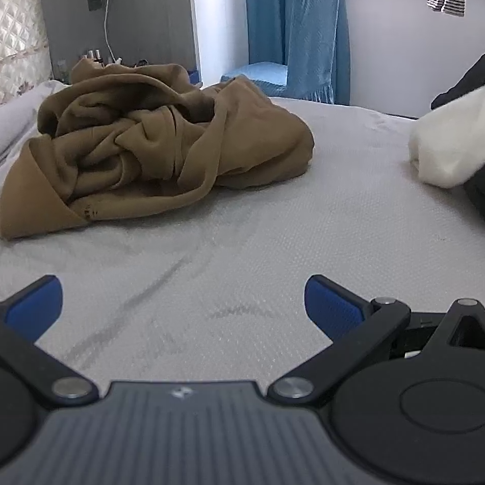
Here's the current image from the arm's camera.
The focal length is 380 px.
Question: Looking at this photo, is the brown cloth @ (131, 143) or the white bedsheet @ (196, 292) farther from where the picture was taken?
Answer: the brown cloth

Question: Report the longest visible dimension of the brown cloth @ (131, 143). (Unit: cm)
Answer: 40.2 centimeters

